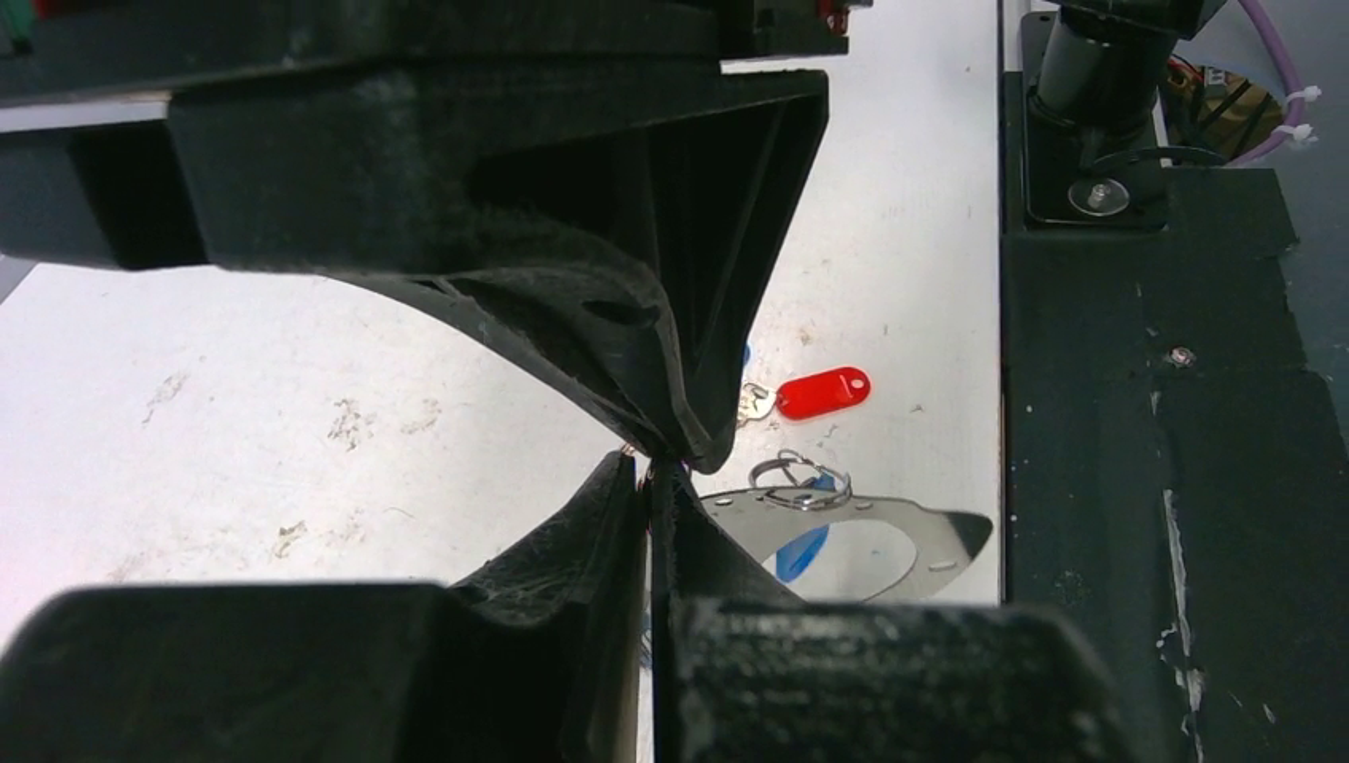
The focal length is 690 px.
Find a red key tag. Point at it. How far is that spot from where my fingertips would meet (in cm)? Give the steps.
Where the fingertips would meet: pixel (646, 468), depth ≈ 14.9 cm
Red key tag: pixel (812, 396), depth ≈ 35.1 cm
Ahead = object depth - fingertip depth = 35.1 - 14.9 = 20.2 cm
Right of the fingertips ≈ 7.7 cm
Down from the fingertips ≈ -1.3 cm
Distance = √(ahead² + right² + down²) = √(20.2² + 7.7² + (-1.3)²) = 21.7 cm
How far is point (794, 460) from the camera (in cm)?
33.7
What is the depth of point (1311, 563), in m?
0.27
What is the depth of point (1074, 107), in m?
0.39
